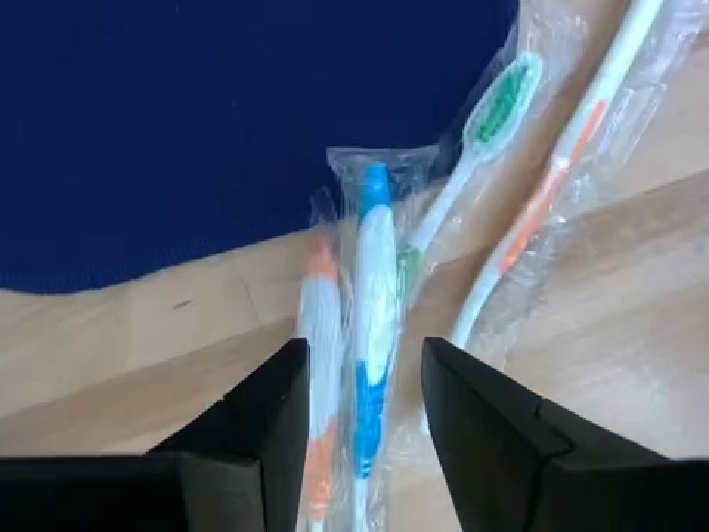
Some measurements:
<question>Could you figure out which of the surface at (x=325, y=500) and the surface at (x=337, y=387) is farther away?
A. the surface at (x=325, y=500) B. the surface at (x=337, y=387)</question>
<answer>A. the surface at (x=325, y=500)</answer>
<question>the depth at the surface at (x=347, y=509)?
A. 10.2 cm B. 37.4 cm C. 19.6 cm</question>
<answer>C. 19.6 cm</answer>
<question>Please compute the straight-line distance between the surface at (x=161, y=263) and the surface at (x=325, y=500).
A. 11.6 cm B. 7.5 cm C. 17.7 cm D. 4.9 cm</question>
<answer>A. 11.6 cm</answer>
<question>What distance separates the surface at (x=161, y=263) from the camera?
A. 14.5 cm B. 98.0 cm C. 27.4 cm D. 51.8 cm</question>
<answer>A. 14.5 cm</answer>
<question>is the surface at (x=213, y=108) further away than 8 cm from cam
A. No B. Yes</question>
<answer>B. Yes</answer>
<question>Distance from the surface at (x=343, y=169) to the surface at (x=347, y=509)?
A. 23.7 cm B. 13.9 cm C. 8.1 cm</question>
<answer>B. 13.9 cm</answer>
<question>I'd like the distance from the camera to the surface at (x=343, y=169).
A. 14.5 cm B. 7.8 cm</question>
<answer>A. 14.5 cm</answer>
